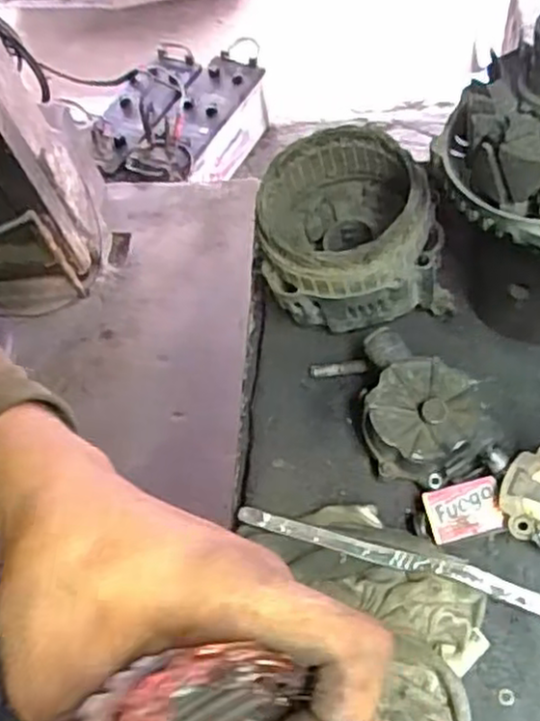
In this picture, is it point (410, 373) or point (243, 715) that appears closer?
point (243, 715)

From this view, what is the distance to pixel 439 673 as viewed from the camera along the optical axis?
42.6 cm

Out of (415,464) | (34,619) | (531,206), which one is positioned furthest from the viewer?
(415,464)

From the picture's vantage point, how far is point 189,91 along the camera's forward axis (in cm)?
221.8

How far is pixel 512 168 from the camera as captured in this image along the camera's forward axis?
40.8cm

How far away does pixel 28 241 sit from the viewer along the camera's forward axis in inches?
64.71

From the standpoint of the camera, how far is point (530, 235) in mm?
415

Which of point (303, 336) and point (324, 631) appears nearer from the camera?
point (324, 631)

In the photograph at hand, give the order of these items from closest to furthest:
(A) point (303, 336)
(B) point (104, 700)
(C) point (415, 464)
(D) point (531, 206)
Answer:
(B) point (104, 700) → (D) point (531, 206) → (C) point (415, 464) → (A) point (303, 336)

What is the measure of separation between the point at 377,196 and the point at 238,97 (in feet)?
5.505

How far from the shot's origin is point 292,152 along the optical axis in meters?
0.561

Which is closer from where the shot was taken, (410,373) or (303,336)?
(410,373)

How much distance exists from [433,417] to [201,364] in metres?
1.240

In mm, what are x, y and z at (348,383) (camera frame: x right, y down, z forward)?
(65, 19, 572)

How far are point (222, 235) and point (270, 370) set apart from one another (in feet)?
4.364

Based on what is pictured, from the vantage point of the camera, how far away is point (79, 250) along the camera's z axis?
173.8cm

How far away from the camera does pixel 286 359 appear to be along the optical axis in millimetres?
593

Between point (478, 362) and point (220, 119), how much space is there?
5.877 feet

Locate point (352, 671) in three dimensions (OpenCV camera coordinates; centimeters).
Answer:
(2.3, 8.4, 18.8)

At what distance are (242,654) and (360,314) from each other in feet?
1.314

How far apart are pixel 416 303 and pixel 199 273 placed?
48.87 inches

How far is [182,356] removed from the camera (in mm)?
1702

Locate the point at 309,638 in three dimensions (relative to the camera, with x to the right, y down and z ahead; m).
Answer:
(0.011, 0.077, 0.194)
